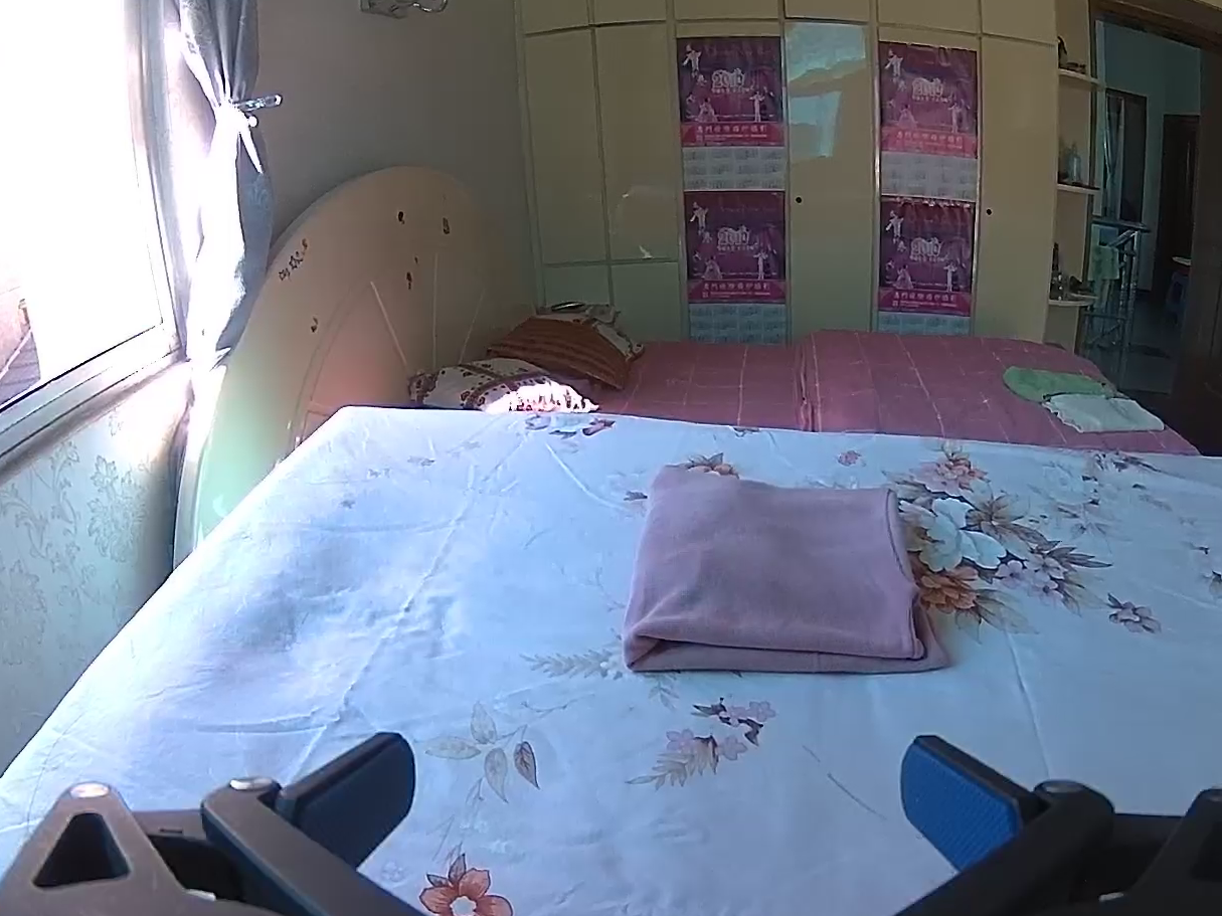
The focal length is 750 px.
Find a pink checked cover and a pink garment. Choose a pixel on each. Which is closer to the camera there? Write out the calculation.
Pink checked cover: at (883, 375), depth: about 192.8 cm
Pink garment: at (772, 576), depth: about 60.5 cm
Depths: 60.5 < 192.8
Closer to the camera: pink garment
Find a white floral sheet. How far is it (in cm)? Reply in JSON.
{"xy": [300, 587], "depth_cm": 65.1}
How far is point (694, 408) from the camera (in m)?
1.913
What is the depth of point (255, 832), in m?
0.078
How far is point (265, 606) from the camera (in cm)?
62.1
